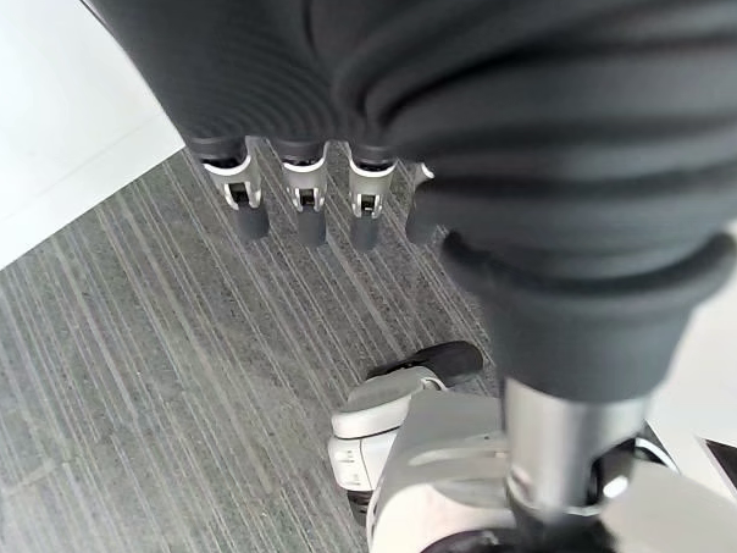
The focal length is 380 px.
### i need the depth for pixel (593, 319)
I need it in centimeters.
6.3

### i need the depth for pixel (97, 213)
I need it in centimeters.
72.8

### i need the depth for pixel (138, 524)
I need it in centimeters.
62.2

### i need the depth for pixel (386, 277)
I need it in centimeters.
61.7

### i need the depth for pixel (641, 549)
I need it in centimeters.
9.5

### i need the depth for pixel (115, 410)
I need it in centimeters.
66.3

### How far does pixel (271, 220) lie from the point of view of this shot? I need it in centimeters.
66.6

